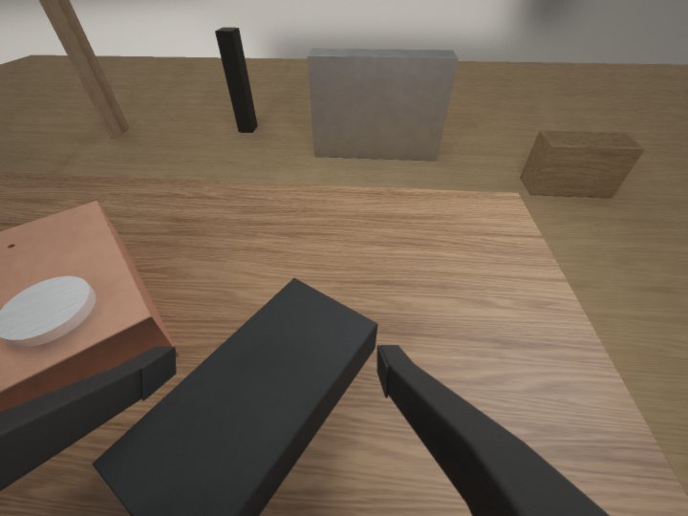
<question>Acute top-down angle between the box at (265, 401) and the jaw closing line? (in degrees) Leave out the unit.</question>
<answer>54</answer>
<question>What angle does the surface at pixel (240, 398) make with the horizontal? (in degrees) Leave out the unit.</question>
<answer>0</answer>
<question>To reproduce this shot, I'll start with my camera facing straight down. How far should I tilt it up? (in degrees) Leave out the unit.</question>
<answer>46</answer>
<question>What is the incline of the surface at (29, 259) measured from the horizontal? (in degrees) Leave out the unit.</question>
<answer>0</answer>
